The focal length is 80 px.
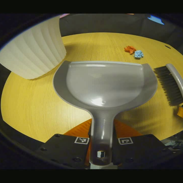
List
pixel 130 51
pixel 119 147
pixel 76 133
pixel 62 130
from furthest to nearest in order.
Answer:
pixel 130 51 → pixel 62 130 → pixel 76 133 → pixel 119 147

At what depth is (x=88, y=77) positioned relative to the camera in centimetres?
20.1

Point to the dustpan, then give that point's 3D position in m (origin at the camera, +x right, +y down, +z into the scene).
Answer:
(105, 84), at (0.033, -0.020, 0.189)

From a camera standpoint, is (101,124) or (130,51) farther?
(130,51)

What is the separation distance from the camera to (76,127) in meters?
0.11

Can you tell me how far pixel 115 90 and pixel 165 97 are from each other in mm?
155

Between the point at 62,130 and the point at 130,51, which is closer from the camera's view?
the point at 62,130

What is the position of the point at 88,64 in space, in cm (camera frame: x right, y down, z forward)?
(-1.1, -8.6, 21.2)

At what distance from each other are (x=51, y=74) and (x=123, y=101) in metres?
0.22

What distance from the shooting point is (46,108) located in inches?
7.10

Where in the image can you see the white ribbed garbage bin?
(34, 52)

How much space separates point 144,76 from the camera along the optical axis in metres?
0.17

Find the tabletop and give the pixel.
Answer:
[38,106]

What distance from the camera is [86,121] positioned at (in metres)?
0.13

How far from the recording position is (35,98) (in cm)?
19.7

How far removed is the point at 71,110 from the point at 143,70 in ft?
0.71

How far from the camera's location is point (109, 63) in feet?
0.67

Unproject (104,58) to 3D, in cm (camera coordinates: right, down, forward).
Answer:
(3.8, -12.4, 24.0)

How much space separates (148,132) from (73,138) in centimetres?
16.1

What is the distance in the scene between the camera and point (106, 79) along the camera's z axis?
19.4 cm
